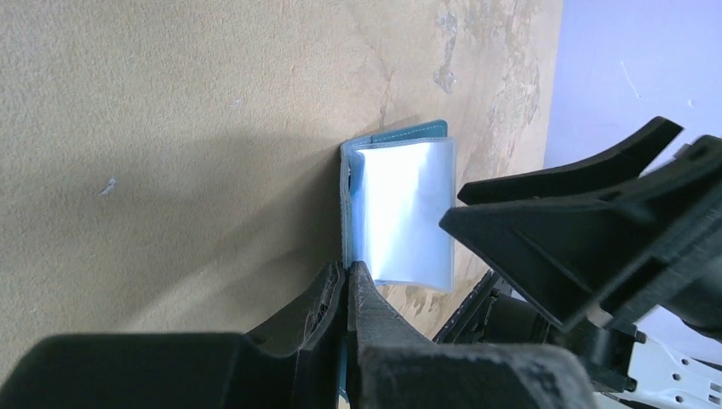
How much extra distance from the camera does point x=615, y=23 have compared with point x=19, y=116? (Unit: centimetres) 39.6
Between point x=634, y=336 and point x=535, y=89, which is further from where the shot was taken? point x=535, y=89
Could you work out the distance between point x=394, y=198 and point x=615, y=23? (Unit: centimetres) 48.9
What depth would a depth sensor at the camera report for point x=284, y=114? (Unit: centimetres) 16.6
